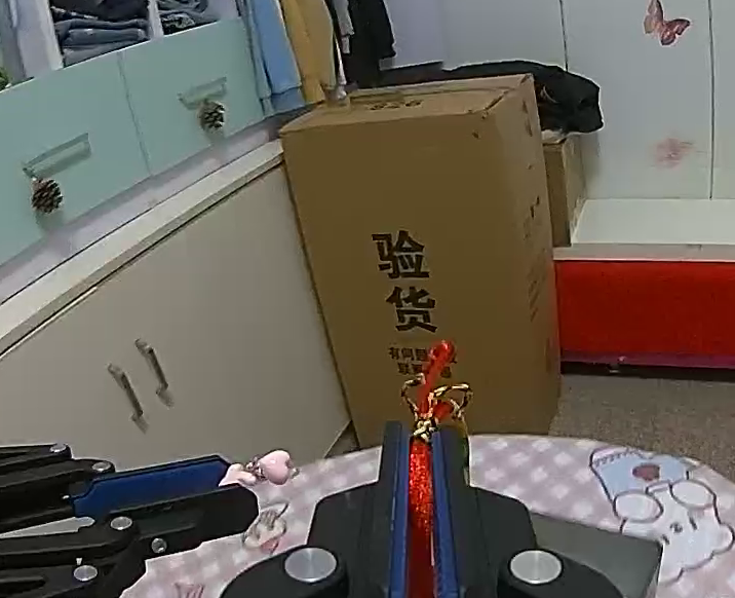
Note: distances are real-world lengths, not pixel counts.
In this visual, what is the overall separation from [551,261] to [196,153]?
821 millimetres

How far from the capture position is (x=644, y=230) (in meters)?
1.465

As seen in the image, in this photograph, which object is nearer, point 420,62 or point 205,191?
point 205,191

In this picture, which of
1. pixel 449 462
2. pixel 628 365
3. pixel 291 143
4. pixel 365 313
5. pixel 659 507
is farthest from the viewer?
pixel 628 365

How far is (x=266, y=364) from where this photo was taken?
4.100 feet

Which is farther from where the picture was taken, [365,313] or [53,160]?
[365,313]

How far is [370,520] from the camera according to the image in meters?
0.094

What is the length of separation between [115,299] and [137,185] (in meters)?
0.248

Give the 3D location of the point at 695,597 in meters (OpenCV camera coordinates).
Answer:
(0.194, 0.182, 0.315)

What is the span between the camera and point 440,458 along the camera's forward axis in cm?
10.9

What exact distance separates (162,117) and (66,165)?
0.770 ft

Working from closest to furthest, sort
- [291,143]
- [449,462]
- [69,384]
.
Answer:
1. [449,462]
2. [69,384]
3. [291,143]

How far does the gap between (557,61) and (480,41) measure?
0.721ft

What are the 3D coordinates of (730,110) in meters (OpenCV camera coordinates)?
(0.945, -0.494, 1.416)

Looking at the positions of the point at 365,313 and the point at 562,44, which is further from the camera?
the point at 562,44

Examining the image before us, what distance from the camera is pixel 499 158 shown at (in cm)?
105.3

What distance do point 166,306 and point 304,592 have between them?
99.1 cm

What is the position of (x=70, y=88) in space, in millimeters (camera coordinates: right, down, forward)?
(-482, -331, 901)

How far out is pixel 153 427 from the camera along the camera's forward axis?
98.5 cm

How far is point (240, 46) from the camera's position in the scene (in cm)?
124.8

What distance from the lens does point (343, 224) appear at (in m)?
1.240

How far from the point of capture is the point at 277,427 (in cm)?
129.3

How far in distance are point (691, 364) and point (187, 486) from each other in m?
1.513
